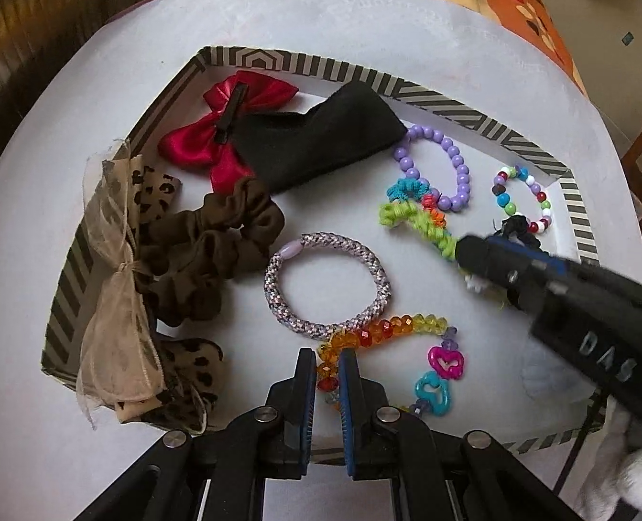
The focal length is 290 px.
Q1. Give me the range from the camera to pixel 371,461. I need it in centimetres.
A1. 6.2 cm

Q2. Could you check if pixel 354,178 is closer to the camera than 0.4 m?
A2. yes

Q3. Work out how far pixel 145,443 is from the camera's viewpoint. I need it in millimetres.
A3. 104 mm

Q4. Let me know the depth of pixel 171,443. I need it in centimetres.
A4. 6.0 cm

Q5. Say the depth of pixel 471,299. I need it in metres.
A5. 0.161 m

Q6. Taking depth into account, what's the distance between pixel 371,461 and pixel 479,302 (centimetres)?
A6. 13.4 cm

